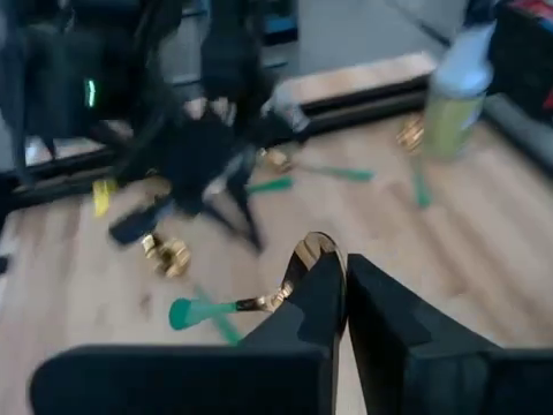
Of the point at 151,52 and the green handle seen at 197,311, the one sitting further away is the green handle seen at 197,311.
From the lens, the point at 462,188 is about 0.496 metres away.
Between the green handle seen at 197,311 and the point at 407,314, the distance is 0.382 metres.
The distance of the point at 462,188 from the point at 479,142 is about 0.113 metres.
